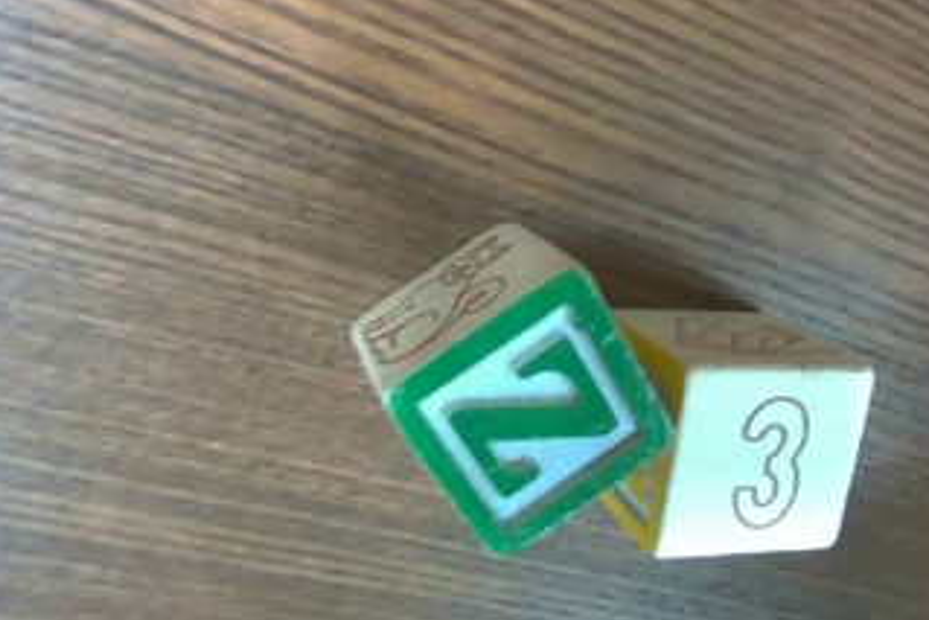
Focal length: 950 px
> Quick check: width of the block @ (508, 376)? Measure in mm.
around 30 millimetres
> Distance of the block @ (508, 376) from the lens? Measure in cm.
around 11.8 centimetres
